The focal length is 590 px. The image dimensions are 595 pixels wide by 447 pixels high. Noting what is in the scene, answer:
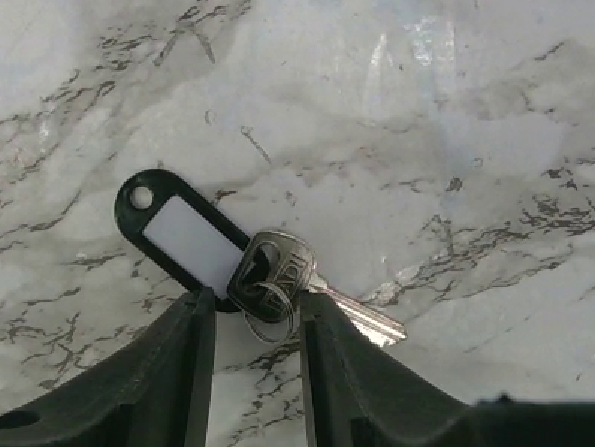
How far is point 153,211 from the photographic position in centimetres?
15.9

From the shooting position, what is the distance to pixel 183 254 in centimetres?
16.2

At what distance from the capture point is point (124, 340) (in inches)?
6.56

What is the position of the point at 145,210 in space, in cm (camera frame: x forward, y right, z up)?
(15.9, -4.1, 0.4)

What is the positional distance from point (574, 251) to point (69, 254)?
14.3 centimetres

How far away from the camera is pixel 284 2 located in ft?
0.499

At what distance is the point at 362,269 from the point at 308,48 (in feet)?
0.204

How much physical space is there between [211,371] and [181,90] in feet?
0.247

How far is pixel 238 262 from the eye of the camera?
6.43 inches

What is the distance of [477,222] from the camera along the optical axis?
16.6cm

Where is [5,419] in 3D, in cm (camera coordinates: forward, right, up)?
(7.2, -3.7, -2.5)

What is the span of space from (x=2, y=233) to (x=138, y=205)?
3.9cm

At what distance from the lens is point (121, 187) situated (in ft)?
0.516

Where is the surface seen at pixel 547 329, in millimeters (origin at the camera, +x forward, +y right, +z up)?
(173, 73, -31)

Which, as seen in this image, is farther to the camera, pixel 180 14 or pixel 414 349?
pixel 414 349

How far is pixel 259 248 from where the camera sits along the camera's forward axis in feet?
0.532

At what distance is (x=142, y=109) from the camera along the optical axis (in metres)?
0.155

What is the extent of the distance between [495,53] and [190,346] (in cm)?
10.9

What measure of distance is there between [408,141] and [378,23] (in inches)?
1.26
